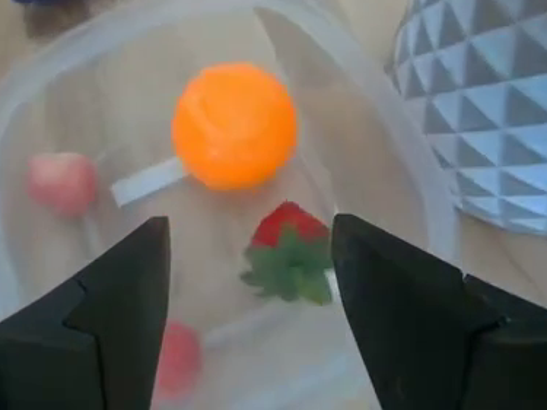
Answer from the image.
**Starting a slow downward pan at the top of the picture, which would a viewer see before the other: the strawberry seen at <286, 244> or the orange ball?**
the orange ball

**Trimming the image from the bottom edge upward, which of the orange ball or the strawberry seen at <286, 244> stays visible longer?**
the orange ball

